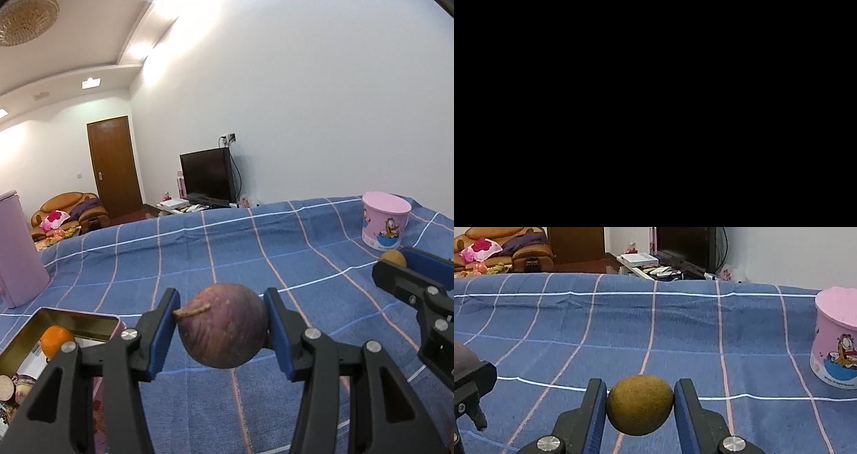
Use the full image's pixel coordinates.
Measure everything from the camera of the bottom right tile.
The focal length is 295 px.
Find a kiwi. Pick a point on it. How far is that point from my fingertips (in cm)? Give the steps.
Where the fingertips would meet: at (639, 392), depth ~ 12.9 cm
Kiwi: at (640, 411), depth ~ 10.9 cm
Forward = object depth - fingertip depth = 10.9 - 12.9 = -2.0 cm
Right of the fingertips ~ 0.0 cm
Down from the fingertips ~ 0.2 cm
Straight-line distance = sqrt(forward**2 + right**2 + down**2) = sqrt((-2.0)**2 + 0.0**2 + 0.2**2) = 2.0 cm
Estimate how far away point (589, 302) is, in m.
0.419
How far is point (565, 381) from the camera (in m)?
0.299
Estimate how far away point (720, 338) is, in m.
0.363
